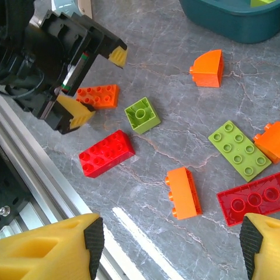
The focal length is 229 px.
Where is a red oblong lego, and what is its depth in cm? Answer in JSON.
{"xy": [106, 153], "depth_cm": 27.4}
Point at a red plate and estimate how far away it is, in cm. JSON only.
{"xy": [256, 198], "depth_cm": 21.1}
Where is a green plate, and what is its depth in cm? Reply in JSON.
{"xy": [238, 150], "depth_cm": 23.8}
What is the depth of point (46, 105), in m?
0.220
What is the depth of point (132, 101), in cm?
30.9
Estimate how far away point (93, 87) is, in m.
0.317
